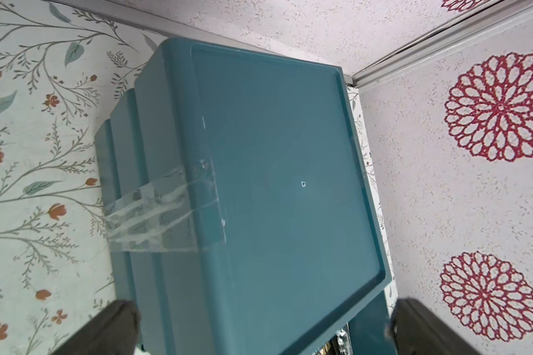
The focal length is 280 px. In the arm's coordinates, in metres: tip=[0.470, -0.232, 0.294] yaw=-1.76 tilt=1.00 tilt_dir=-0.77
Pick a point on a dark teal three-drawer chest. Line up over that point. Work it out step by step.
Dark teal three-drawer chest: at (281, 187)
Where the gripper would land: (97, 271)
Gap right in the picture ≈ 0.068 m
Gap up in the picture ≈ 0.060 m
Picture right, in the arm's axes = (cos(yaw), sin(yaw)) = (cos(-1.76), sin(-1.76)) = (-0.188, -0.982)
Picture up, in the arm's axes = (-sin(yaw), cos(yaw)) = (0.982, -0.188)
Move = gap right × picture right + gap up × picture up = 0.068 × (-0.188, -0.982) + 0.060 × (0.982, -0.188) = (0.046, -0.078) m
Target = tip + move = (0.470, -0.232) + (0.046, -0.078) = (0.516, -0.310) m
Length of the move = √(0.046² + (-0.078)²) = 0.091 m
Lined up before the move (within 0.02 m)? 0.091 ≥ 0.02, so no
